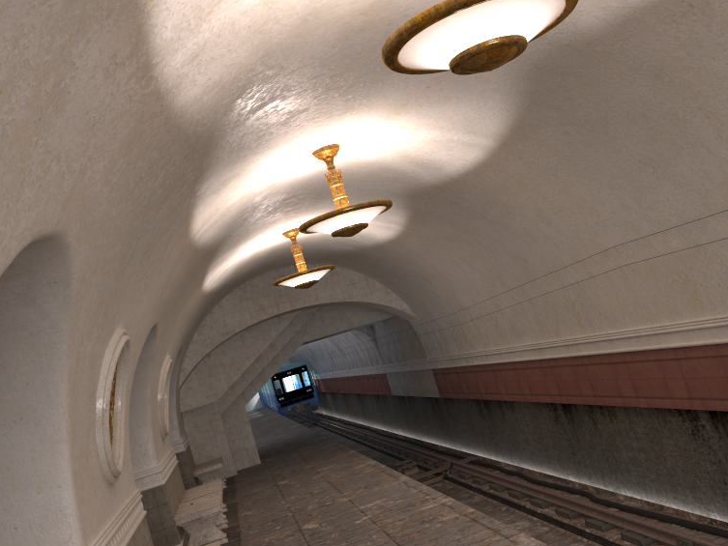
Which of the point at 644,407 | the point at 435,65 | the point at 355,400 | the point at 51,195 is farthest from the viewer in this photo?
the point at 355,400

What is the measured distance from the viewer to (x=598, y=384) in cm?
1093

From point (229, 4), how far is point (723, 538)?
24.2 ft

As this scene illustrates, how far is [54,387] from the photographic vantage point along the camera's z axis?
17.1 ft

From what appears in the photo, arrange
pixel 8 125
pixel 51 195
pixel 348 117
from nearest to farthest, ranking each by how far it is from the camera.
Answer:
1. pixel 8 125
2. pixel 51 195
3. pixel 348 117

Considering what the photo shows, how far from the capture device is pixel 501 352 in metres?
14.3

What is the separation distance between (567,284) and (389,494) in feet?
11.6

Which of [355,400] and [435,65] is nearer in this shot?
[435,65]

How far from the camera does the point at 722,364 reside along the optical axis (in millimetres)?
8066

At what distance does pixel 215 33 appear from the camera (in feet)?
14.6

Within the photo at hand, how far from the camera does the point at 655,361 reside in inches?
367

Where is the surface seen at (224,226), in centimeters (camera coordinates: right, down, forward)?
(-162, -54, 1013)

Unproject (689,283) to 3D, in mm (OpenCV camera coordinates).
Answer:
(3156, 103, 8160)

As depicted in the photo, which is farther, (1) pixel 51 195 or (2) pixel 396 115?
(2) pixel 396 115

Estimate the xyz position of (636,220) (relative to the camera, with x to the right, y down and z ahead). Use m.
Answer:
(2.71, -0.52, 8.40)

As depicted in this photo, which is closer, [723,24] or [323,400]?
[723,24]

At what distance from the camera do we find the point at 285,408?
43.7 m

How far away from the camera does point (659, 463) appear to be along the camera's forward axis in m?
10.1

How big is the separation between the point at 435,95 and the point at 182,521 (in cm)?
665

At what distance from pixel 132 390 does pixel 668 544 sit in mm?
6649

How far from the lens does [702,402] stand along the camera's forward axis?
8.61m

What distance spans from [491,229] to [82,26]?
347 inches

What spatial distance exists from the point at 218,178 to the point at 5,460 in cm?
312
